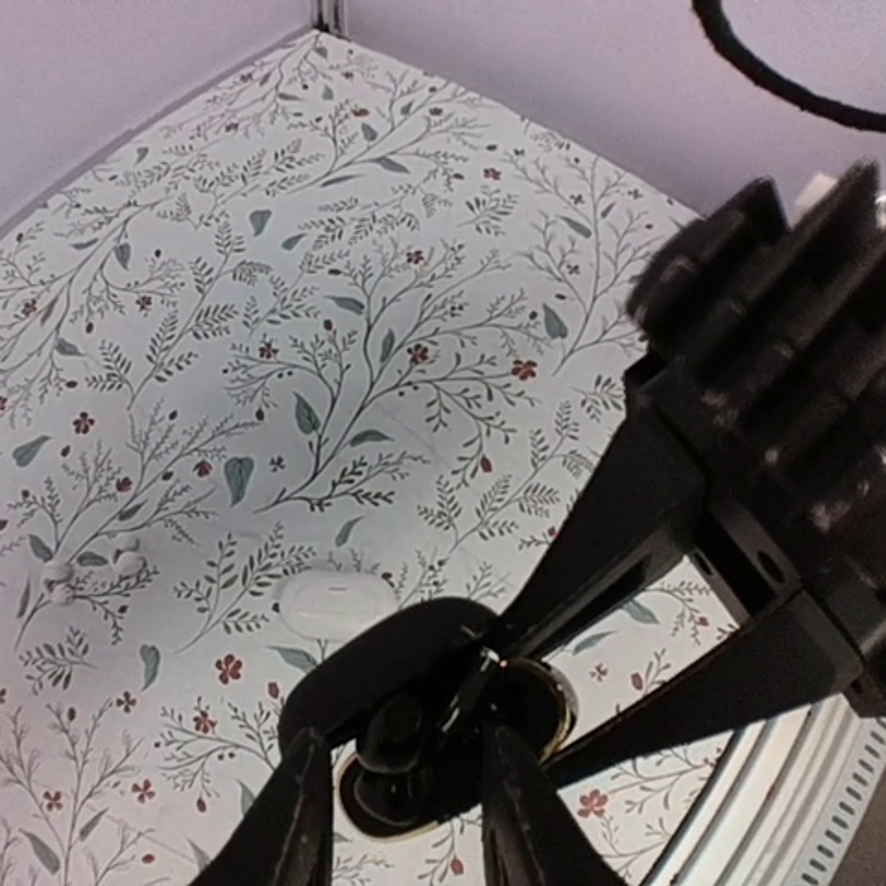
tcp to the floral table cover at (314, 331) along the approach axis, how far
Roughly 37.1 cm
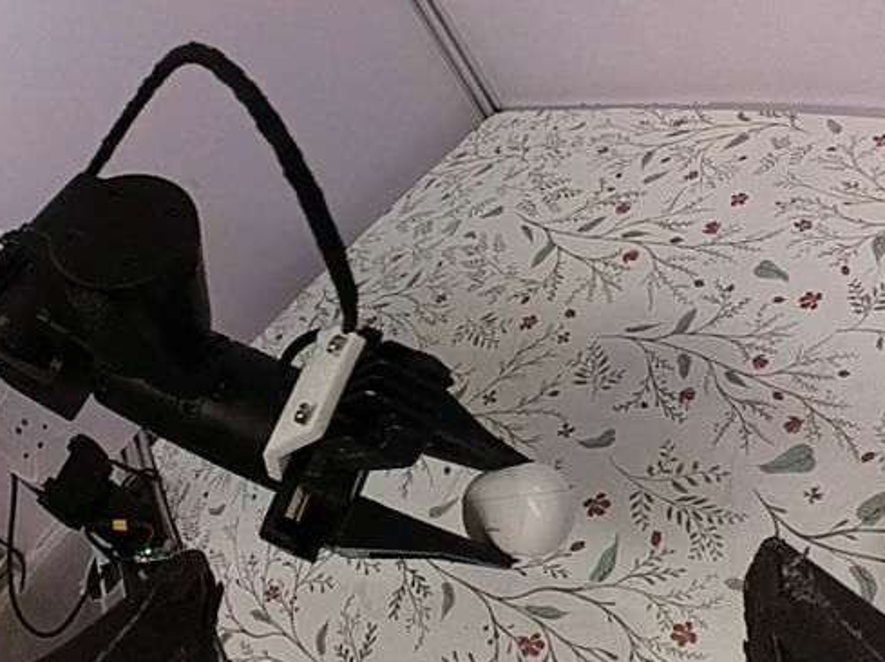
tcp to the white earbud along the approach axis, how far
Roughly 11.1 cm
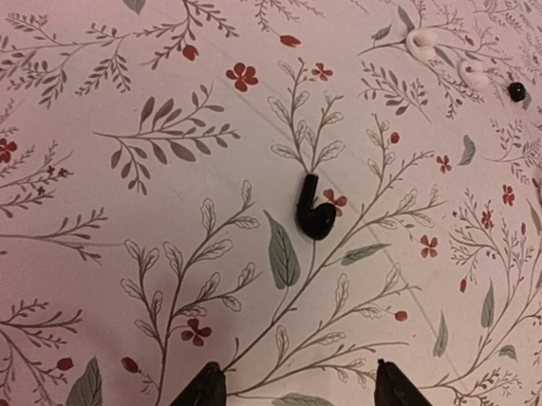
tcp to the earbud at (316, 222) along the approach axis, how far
Roughly 6.3 cm
